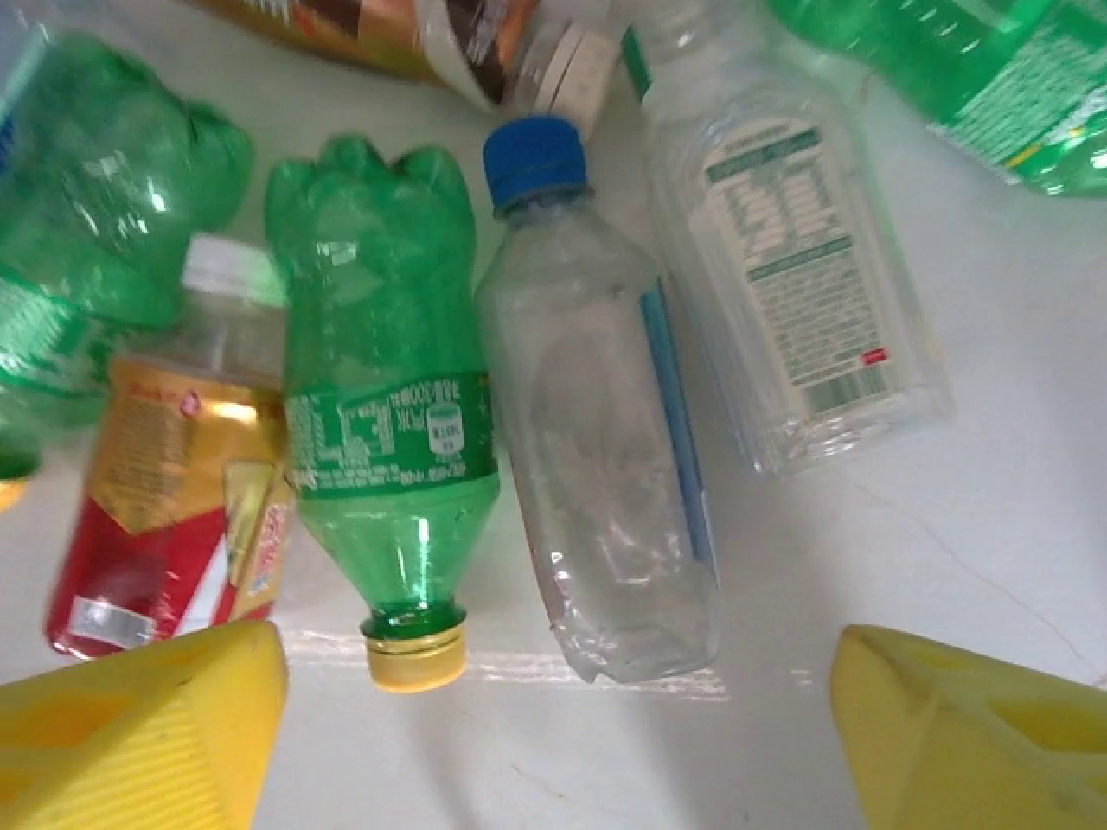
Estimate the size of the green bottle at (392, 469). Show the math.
Actual span: about 16.0 cm
Edge pixels: (362, 138), (413, 691)
Span in pixels = sqrt((413 - 362)^2 + (691 - 138)^2) = 555 px
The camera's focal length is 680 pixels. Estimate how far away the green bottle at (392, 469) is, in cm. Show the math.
Distance from the camera = focal length * actual span / span in pixels = 680 * 16.0 / 555 = 19.6 cm
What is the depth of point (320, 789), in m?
0.251
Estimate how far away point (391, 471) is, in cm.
18.1
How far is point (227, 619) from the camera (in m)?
0.207
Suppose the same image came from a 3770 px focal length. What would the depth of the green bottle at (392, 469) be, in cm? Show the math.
Distance from the camera = focal length * actual span / span in pixels = 3770 * 16.0 / 555 = 108.7 cm
